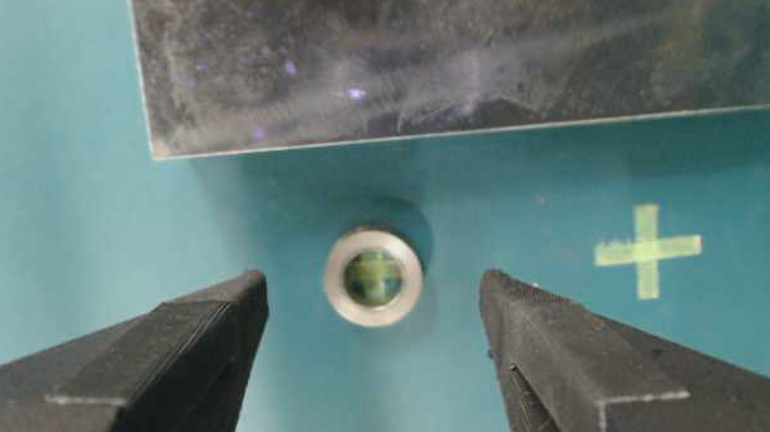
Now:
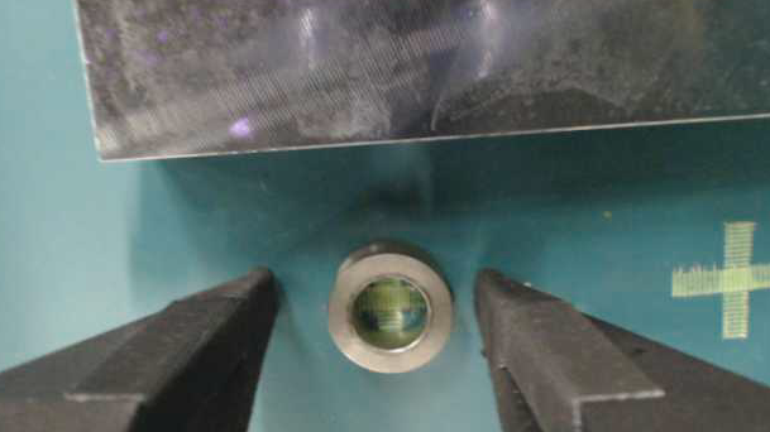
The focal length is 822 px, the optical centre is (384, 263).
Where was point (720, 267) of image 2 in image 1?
[633, 241]
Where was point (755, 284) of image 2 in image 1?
[662, 255]
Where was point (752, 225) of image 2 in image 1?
[657, 207]
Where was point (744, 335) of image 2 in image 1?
[655, 296]
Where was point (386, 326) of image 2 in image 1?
[370, 287]
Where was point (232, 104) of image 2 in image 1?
[250, 115]
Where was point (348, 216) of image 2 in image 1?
[340, 204]
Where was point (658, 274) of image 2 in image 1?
[584, 247]
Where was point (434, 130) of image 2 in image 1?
[399, 132]
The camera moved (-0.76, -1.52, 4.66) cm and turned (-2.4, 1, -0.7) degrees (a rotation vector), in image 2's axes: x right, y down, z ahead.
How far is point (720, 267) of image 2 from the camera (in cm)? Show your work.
Same point in image 1: (633, 241)
Lens distortion: small
Corrected for the turn = (633, 241) rotated by (2.4, -1, 0.7) degrees = (618, 210)
Shift in x = 618 - 720 = -102 px
Pixels from centre = 618 - 384 = 234 px
Depth = (focal length * move right - pixels from centre * move ahead) / shift = (822 * (-0.76) - 234 * 4.66) / (-102) = (-624.72 - 1090.44) / (-102) = -1715.16 / (-102) = 16.8 cm
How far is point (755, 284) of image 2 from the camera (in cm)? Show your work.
Same point in image 1: (662, 255)
Lens distortion: small
Corrected for the turn = (662, 255) rotated by (2.4, -1, 0.7) degrees = (647, 224)
Shift in x = 647 - 755 = -108 px
Pixels from centre = 647 - 384 = 263 px
Depth = (focal length * move right - pixels from centre * move ahead) / shift = (822 * (-0.76) - 263 * 4.66) / (-108) = (-624.72 - 1225.58) / (-108) = -1850.3 / (-108) = 17.1 cm
